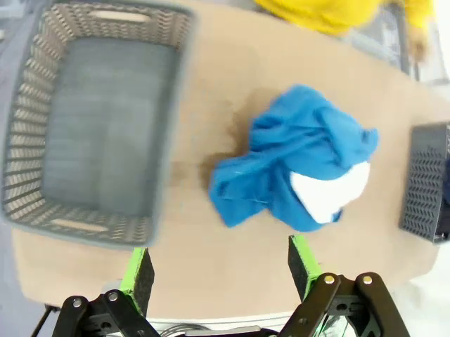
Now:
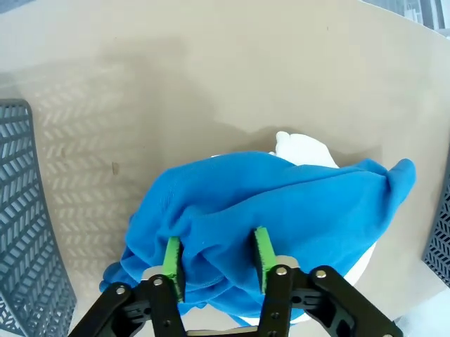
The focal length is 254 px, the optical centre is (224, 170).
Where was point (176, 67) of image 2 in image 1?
[266, 60]
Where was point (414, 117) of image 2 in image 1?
[383, 115]
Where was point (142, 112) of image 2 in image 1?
[246, 77]
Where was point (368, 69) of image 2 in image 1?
[355, 83]
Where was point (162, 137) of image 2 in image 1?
[255, 92]
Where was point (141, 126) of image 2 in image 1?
[245, 84]
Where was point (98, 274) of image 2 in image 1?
[186, 180]
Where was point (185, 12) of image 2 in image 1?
[272, 35]
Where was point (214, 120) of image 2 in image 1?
[281, 90]
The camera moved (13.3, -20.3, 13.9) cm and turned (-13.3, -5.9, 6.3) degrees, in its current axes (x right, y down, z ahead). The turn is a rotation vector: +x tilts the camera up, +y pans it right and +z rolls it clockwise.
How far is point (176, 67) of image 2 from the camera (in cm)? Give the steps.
In image 1: (266, 60)
Lens distortion: too large to triangulate
Depth by eye ≈ 21.8 cm
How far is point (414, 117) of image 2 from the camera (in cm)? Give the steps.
In image 1: (383, 115)
Lens distortion: too large to triangulate
Depth by eye ≈ 27.5 cm
